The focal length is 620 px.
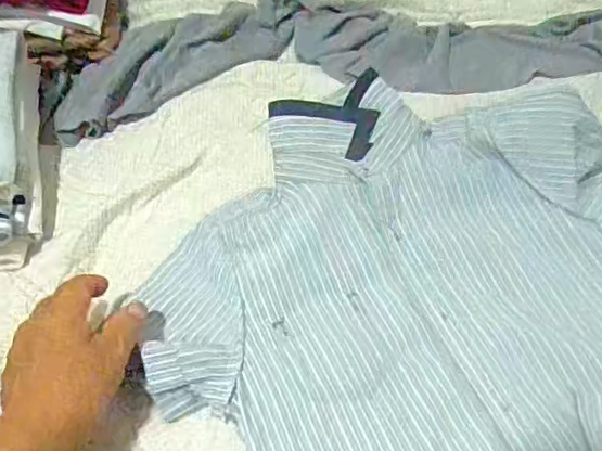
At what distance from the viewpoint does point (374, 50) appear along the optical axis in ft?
2.142

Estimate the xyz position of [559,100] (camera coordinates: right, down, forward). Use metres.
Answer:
(0.223, -0.108, 0.521)

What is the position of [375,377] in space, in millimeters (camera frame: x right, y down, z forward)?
(53, 107, 437)

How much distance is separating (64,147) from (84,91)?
6.8 centimetres

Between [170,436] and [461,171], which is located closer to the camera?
[170,436]

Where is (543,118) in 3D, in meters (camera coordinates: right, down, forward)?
(0.207, -0.091, 0.514)

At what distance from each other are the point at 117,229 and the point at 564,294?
375 millimetres

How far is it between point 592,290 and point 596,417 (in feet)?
0.339

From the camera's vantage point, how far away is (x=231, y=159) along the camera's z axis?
0.585 meters

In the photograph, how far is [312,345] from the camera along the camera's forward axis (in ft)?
1.490

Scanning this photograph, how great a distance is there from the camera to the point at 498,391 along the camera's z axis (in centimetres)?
42.4

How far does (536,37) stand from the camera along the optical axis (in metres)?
0.655

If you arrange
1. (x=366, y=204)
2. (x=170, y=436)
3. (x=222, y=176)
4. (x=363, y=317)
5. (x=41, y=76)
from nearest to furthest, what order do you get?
(x=170, y=436) < (x=363, y=317) < (x=366, y=204) < (x=222, y=176) < (x=41, y=76)

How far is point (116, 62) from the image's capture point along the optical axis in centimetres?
65.5

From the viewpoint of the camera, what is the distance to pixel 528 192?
1.697ft

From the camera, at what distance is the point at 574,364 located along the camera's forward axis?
434 mm

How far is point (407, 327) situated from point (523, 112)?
21.4 centimetres

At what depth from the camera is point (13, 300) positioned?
0.528 m

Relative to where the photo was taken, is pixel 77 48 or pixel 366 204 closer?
pixel 366 204

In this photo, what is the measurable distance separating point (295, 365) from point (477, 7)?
0.495 metres

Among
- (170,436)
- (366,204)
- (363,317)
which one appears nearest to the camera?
(170,436)

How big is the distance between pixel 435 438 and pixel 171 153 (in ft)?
1.143

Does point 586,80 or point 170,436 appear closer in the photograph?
point 170,436
